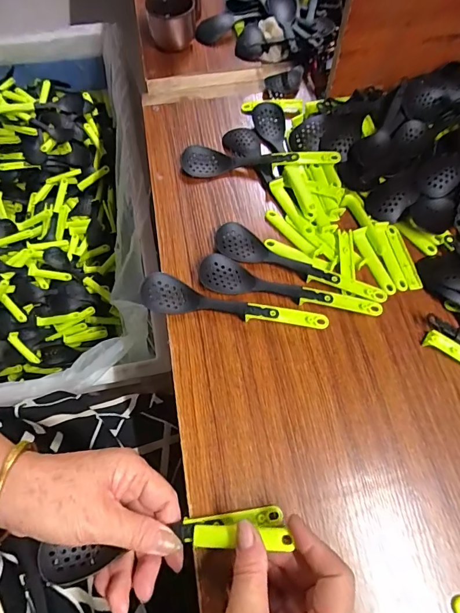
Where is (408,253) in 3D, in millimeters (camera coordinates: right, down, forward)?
(188, -56, 408)

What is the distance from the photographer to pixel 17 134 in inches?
31.89

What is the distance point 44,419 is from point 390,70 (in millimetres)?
580

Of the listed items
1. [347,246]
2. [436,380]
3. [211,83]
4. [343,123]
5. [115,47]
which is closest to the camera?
[436,380]

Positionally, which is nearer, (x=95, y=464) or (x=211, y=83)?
(x=95, y=464)

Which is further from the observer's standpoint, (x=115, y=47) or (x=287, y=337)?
(x=115, y=47)

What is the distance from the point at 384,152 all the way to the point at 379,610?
43.4 cm

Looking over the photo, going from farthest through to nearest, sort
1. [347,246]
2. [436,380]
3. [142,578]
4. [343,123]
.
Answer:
[343,123] > [347,246] > [436,380] > [142,578]

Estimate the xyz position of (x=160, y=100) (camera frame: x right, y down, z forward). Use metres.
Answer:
(-0.091, -0.270, 0.507)

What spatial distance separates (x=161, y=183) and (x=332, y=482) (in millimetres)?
355

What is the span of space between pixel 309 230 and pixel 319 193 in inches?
2.02

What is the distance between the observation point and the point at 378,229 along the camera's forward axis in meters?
0.414

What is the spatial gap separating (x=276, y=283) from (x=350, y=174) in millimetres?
165

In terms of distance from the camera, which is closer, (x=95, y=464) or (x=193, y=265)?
(x=95, y=464)

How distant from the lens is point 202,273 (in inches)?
15.09

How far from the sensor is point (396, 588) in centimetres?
29.0

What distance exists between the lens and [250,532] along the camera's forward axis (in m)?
0.266

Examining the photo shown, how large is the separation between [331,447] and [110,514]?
0.593 feet

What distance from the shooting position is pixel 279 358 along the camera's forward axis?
1.176 ft

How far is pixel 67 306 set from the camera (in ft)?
2.397

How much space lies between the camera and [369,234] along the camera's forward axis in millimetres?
410

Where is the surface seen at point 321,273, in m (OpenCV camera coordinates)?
(0.092, -0.033, 0.386)

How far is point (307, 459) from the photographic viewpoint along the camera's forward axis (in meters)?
0.323
